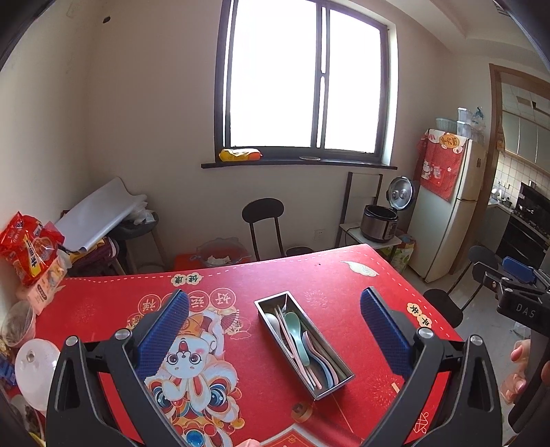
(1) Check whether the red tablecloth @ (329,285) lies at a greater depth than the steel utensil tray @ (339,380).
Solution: yes
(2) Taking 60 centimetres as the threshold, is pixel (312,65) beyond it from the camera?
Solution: yes
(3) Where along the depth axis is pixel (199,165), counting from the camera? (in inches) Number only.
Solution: 45.7
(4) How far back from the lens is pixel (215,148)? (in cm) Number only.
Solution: 115.2
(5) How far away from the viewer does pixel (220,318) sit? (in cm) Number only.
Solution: 49.2
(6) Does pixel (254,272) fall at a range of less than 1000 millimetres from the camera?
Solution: yes
